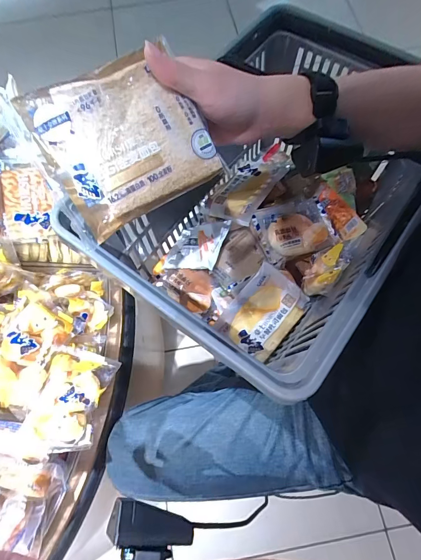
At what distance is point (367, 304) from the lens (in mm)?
320

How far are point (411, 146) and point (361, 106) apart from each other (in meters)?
0.077

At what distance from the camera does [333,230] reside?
0.541 metres

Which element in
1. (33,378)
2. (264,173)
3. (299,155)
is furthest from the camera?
(264,173)

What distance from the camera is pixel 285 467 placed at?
46.0cm

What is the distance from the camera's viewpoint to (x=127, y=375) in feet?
1.918

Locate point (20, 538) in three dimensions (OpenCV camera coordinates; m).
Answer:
(-0.221, 0.302, 0.391)

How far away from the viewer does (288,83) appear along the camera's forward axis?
30.1 centimetres

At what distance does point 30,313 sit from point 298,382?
341mm

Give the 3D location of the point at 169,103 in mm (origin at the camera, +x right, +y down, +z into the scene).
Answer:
(-31, -138, 260)

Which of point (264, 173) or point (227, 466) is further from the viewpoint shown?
point (264, 173)

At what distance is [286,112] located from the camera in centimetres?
30.2

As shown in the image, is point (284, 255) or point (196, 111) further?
point (284, 255)

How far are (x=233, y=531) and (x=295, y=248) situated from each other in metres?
0.868

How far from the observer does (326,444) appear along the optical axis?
0.466 meters

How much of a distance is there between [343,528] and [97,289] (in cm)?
97.3

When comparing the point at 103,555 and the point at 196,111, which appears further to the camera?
the point at 103,555

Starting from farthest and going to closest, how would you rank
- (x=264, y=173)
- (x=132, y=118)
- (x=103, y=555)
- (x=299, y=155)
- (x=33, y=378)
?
(x=103, y=555)
(x=264, y=173)
(x=33, y=378)
(x=299, y=155)
(x=132, y=118)

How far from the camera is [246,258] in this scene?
56.6 centimetres

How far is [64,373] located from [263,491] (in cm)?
31.8

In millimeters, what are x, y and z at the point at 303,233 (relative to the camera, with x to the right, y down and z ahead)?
(146, -73, 527)

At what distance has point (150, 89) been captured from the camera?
256 mm

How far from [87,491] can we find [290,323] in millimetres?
407
